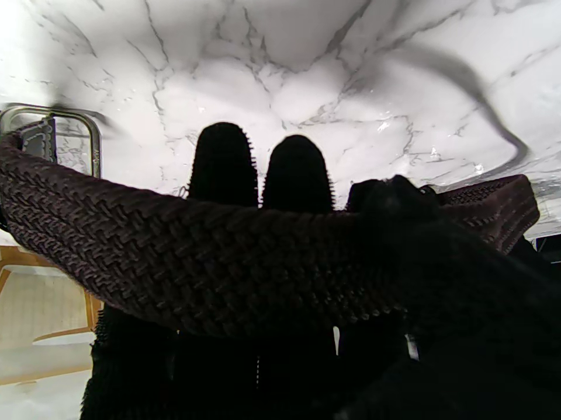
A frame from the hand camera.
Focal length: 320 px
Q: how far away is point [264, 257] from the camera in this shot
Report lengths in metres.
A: approx. 0.077 metres
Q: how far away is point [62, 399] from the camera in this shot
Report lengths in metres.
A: approx. 0.499 metres
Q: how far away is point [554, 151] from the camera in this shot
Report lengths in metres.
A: approx. 0.252 metres
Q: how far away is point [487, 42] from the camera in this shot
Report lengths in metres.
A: approx. 0.136 metres
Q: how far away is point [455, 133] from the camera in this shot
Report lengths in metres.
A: approx. 0.212 metres
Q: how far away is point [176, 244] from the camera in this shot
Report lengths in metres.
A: approx. 0.074 metres
